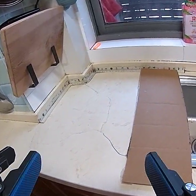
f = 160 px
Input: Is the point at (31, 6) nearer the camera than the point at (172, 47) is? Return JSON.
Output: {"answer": true}
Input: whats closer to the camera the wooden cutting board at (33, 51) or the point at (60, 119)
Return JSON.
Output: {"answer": "wooden cutting board at (33, 51)"}
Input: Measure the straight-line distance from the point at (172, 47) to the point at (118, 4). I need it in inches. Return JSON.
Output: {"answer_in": 14.3}
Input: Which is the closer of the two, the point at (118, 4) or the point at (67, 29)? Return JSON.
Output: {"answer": "point at (67, 29)"}
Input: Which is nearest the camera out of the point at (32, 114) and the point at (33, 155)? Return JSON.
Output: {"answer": "point at (33, 155)"}
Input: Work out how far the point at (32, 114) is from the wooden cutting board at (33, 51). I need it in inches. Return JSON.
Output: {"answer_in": 9.6}
